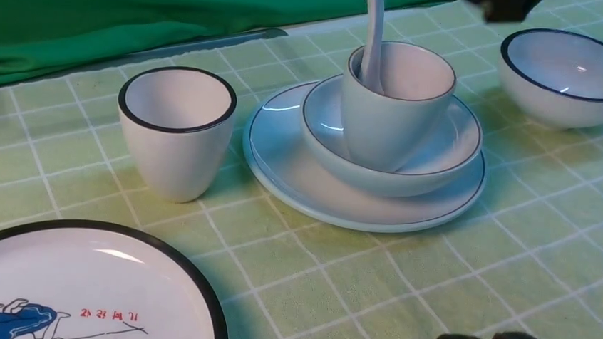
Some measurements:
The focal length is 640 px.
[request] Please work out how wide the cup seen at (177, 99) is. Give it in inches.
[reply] Probably around 2.7 inches.
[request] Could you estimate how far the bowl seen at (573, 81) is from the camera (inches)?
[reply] Maybe 21.7 inches.
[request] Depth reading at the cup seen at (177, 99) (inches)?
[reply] 17.4 inches from the camera.
